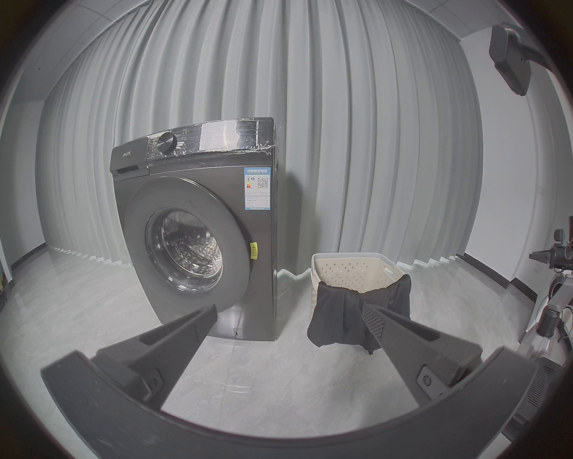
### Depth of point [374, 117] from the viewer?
784 mm

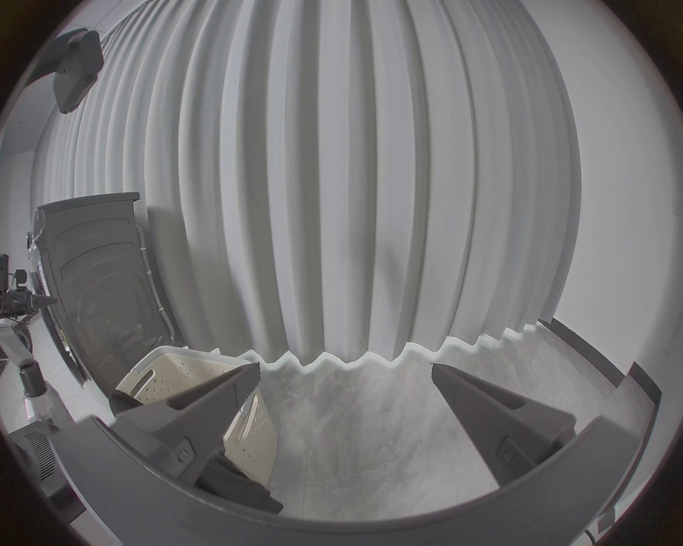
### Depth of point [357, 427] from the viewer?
538 mm

